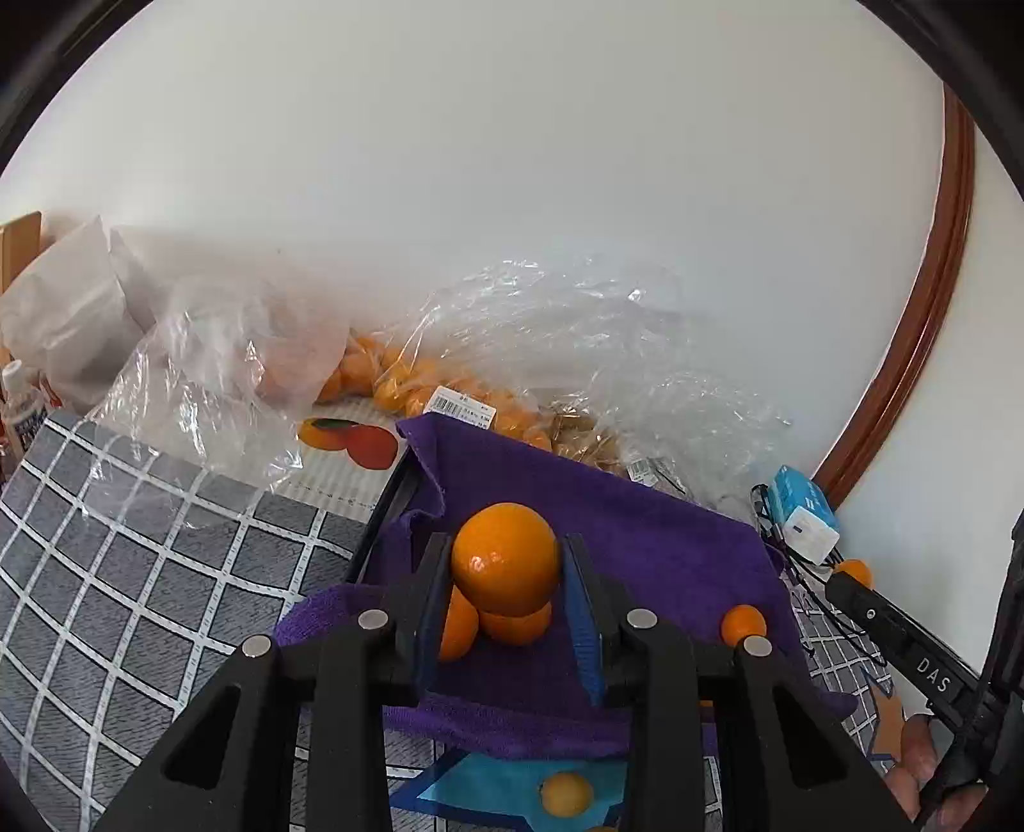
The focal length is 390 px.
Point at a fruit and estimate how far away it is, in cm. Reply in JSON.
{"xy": [506, 550], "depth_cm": 10.4}
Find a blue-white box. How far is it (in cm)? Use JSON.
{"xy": [801, 512], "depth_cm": 39.1}
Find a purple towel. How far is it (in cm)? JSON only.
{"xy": [684, 561], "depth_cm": 31.1}
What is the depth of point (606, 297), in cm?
30.2
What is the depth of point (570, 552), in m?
0.105
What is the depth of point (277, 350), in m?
0.252
